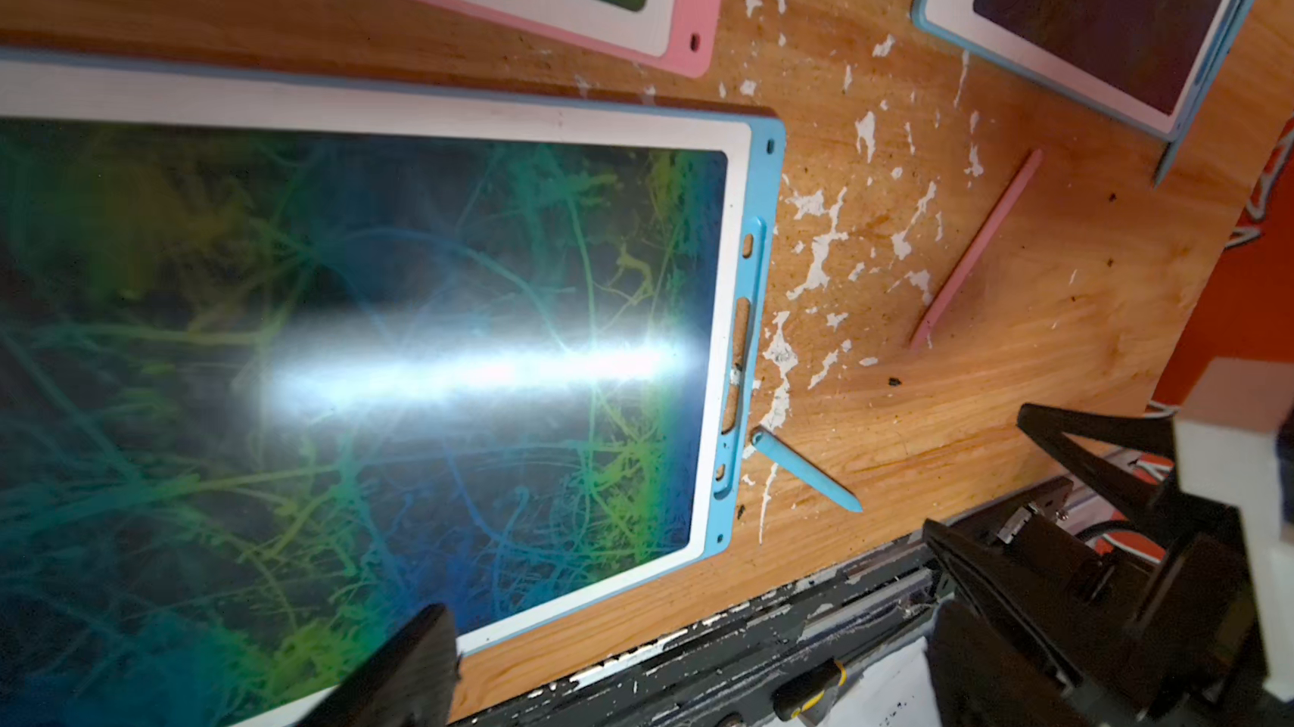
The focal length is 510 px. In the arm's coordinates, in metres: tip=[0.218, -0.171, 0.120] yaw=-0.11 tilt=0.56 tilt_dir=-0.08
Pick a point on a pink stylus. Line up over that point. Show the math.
Pink stylus: pixel (978, 250)
Going straight down, the gripper lands at: (532, 385)
Error right in the image ≈ 0.240 m
Error up in the image ≈ 0.008 m
Image right, in the arm's axes = (cos(yaw), sin(yaw)) = (cos(-0.11), sin(-0.11)) = (0.994, -0.110)
Image up, in the arm's axes = (-sin(yaw), cos(yaw)) = (0.110, 0.994)
Move = error right × image right + error up × image up = 0.240 × (0.994, -0.110) + 0.008 × (0.110, 0.994) = (0.239, -0.018) m
New position = tip + move = (0.218, -0.171) + (0.239, -0.018) = (0.457, -0.189) m
Distance to move = √(0.239² + (-0.018)²) = 0.240 m
Lined up already (within 0.02 m)? 0.240 ≥ 0.02, so no
